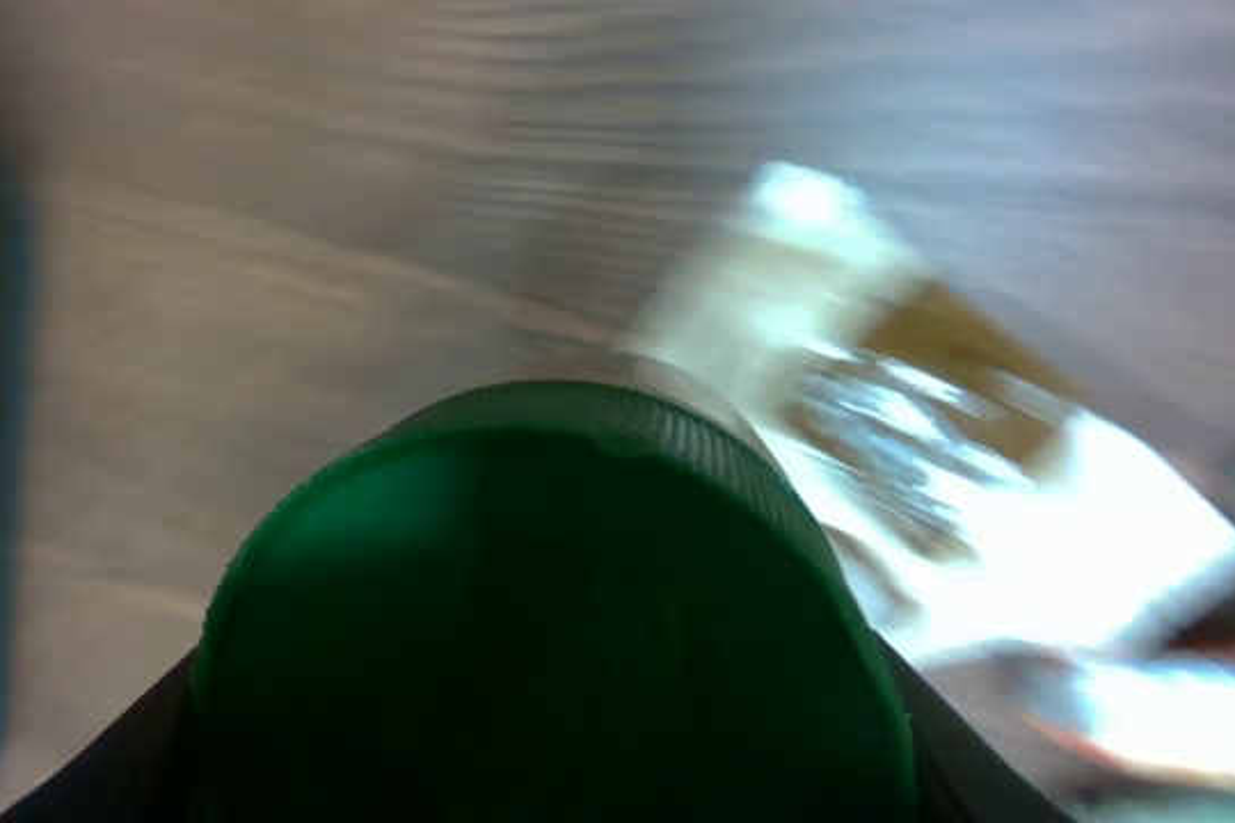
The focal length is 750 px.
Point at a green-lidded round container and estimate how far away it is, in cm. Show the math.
Position in the image: (538, 632)
Edge pixels: (216, 600), (851, 600)
Apparent span = 851 - 216 = 635 px
True span ~ 5.8 cm
Depth = focal length * true span / apparent span = 750 * 5.8 / 635 = 6.9 cm
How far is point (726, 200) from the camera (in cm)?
23.0
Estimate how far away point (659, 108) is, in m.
0.23
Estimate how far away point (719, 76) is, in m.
0.22
